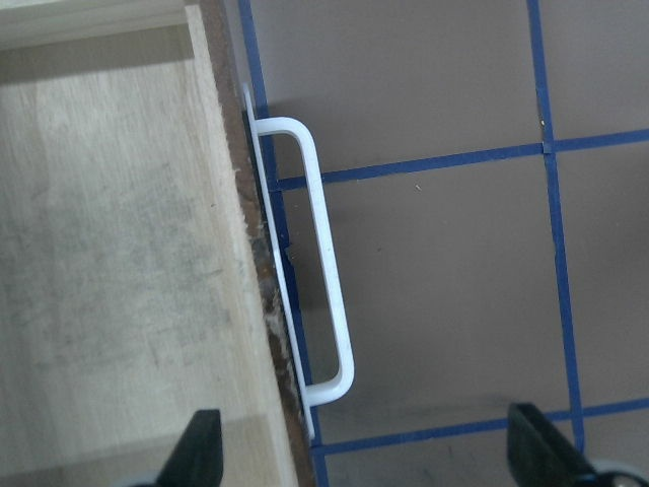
Where in the image can you see a handle?
column 331, row 264
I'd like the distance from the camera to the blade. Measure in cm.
Not found.
The spot at pixel column 290, row 184 is less than 100 centimetres from camera, true? (Y/N)
Y.
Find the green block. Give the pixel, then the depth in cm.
Not in the image.
